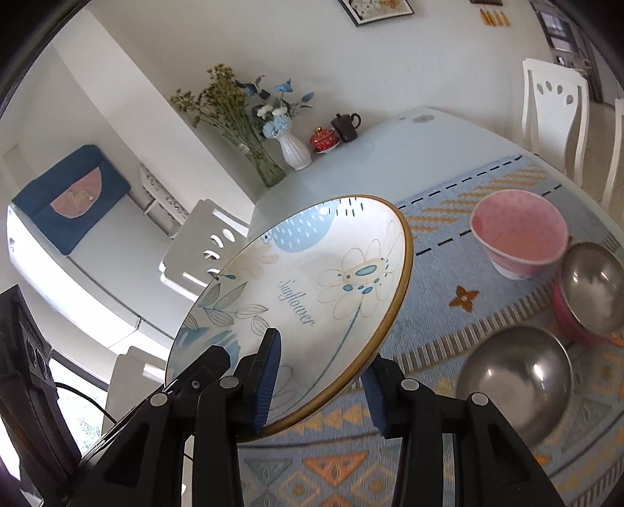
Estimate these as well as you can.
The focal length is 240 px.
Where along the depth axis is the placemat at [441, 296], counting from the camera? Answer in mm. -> 285 mm
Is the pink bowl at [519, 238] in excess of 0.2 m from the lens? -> yes
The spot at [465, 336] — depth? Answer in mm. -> 237 mm
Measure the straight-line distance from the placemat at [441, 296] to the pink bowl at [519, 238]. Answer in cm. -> 15.8 cm
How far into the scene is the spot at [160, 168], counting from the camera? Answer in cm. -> 69.0 cm
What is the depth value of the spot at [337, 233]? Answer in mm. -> 186 mm
